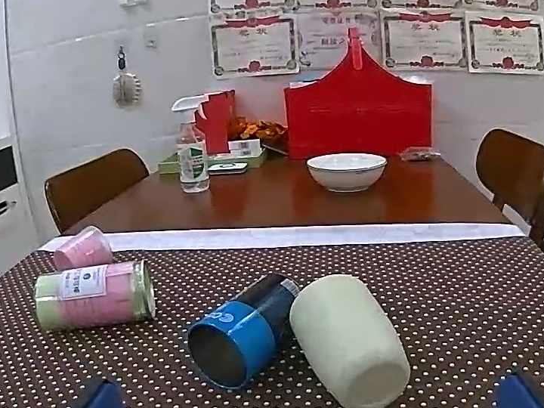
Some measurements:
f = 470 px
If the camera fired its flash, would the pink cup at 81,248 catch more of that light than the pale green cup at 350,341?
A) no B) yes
A
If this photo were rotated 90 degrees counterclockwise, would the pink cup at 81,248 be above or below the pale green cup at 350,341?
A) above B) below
B
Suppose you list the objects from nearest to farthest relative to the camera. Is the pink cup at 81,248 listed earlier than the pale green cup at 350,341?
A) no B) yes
A
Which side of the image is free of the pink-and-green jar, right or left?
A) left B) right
B
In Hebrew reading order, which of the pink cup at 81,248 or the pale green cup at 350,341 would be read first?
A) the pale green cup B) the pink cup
A
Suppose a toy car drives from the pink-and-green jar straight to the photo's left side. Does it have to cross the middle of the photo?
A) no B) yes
A
